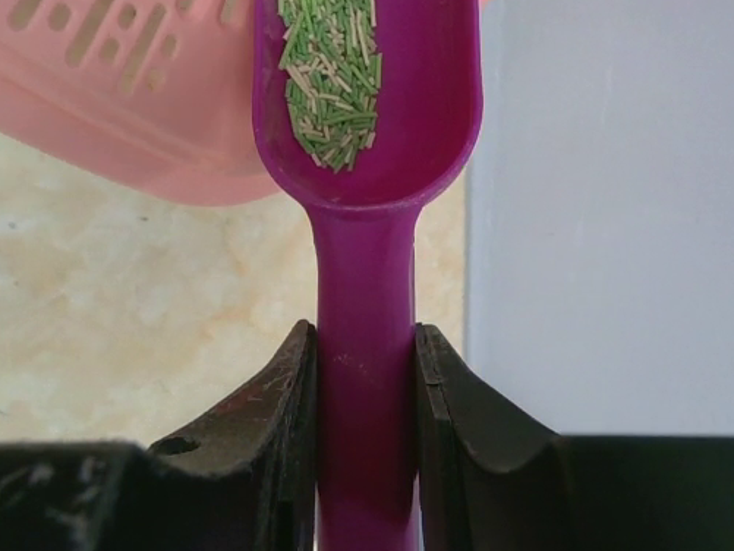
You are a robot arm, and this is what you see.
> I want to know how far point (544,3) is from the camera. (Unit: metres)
0.350 metres
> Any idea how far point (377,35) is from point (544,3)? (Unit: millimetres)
257 millimetres
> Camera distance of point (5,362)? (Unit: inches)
10.0 inches
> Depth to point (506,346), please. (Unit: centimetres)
58.4 centimetres
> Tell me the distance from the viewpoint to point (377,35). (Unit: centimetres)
14.5 centimetres
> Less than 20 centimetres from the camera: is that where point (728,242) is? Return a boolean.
false
